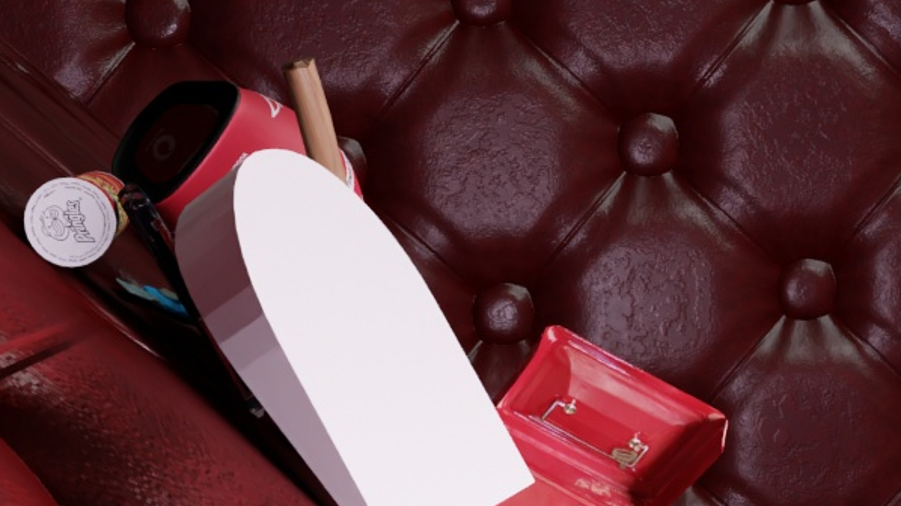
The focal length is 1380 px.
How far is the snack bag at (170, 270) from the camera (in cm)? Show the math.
Edges: (124, 184), (263, 416)
Real size across the line of sight ≈ 17.0 cm
Apparent size = √((263 − 124)² + (416 − 184)²) = 270 px
Depth = focal length × real size ÷ apparent size = 1380 × 17.0 ÷ 270 = 86.9 cm
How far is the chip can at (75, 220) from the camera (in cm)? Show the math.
Edges: (23, 219), (127, 219)
Real size across the line of sight ≈ 6.9 cm
Apparent size = 127 − 23 = 104 px
Depth = focal length × real size ÷ apparent size = 1380 × 6.9 ÷ 104 = 91.6 cm
